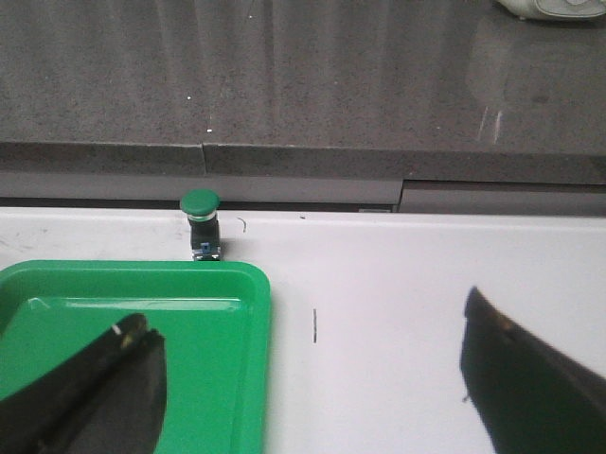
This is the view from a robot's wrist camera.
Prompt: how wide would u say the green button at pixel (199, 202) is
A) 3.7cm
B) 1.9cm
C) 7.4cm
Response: A

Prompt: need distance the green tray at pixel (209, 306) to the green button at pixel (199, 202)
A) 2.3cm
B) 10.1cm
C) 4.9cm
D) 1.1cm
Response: B

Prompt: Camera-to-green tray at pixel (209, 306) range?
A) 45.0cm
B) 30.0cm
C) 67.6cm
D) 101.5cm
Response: A

